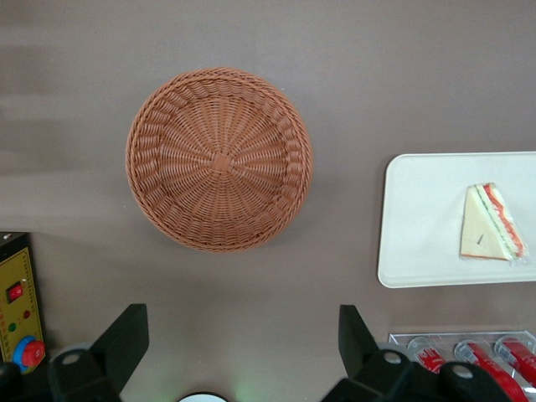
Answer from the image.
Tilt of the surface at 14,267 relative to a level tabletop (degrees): 89
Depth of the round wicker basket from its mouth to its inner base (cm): 5
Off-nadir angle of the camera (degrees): 15
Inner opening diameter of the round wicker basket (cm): 27
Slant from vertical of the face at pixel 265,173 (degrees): 88
